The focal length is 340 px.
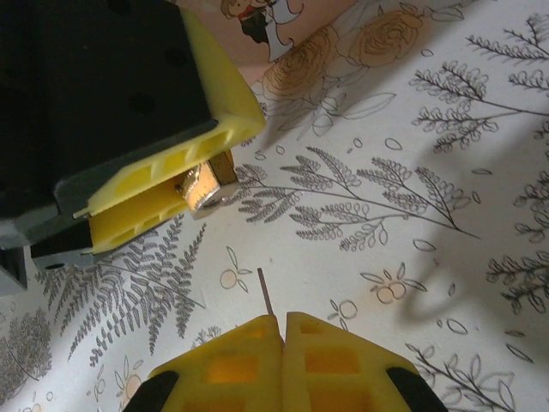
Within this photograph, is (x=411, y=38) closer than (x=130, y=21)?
No

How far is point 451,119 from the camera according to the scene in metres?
0.107

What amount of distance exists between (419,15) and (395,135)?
51 mm

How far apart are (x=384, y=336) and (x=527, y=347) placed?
0.112ft

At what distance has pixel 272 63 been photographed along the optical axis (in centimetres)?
16.1

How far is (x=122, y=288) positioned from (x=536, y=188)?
177mm

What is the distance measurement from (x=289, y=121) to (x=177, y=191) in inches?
2.66

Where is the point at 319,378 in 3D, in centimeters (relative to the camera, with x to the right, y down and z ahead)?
(0.8, 3.2, 6.1)

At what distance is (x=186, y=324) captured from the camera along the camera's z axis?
0.140 m

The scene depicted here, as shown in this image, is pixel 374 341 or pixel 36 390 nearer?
pixel 374 341

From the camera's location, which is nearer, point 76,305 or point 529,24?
point 529,24

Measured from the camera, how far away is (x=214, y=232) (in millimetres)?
148

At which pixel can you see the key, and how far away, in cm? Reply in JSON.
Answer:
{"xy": [264, 292], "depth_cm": 12.4}

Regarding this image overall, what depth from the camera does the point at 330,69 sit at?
0.142 meters

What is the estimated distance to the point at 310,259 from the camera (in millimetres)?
118

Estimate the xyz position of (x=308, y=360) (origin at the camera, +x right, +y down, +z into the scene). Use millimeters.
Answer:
(7, 33, 70)

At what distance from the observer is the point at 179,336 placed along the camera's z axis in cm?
14.0

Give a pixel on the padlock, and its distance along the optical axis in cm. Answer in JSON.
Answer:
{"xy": [202, 187], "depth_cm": 8.6}

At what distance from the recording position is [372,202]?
0.113 meters
